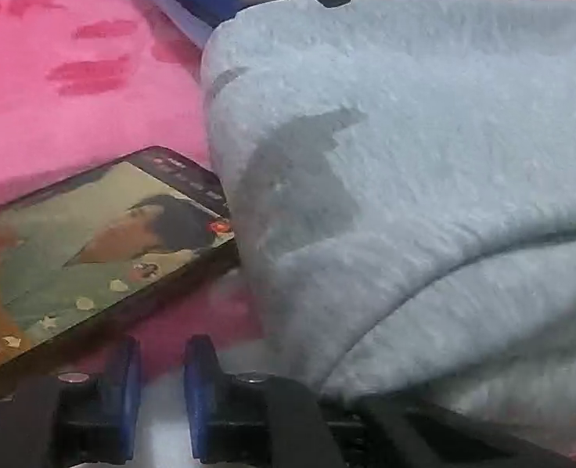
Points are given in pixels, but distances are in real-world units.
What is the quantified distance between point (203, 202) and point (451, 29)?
0.147 metres

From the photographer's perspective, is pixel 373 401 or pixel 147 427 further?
pixel 147 427

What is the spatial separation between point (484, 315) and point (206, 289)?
0.293 ft

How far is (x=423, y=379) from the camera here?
0.108 meters

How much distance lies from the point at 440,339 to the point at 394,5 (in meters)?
0.191

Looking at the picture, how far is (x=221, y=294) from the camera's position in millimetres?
173

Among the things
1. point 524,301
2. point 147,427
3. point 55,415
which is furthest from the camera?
point 147,427

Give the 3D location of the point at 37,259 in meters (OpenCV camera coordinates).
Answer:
(-0.074, 0.008, 0.163)

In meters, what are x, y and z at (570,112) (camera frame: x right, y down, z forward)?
(0.117, -0.047, 0.214)

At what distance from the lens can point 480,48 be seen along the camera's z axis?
24.8 cm

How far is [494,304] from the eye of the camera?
11.4cm

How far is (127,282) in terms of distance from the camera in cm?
16.1

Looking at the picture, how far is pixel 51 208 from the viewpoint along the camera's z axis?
183 millimetres

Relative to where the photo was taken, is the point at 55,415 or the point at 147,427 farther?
the point at 147,427

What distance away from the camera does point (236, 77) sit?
0.199m

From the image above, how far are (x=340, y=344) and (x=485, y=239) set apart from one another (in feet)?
0.128

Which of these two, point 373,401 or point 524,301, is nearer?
point 373,401

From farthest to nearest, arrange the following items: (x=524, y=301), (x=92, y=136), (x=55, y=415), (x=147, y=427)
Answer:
1. (x=92, y=136)
2. (x=147, y=427)
3. (x=524, y=301)
4. (x=55, y=415)

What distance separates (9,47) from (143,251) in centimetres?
24.2

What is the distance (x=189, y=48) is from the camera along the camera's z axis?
1.143ft

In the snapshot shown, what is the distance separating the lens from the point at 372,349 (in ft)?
0.360

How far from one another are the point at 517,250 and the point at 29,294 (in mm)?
128

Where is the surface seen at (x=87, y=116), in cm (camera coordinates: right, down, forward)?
(-9.1, -5.4, 25.2)
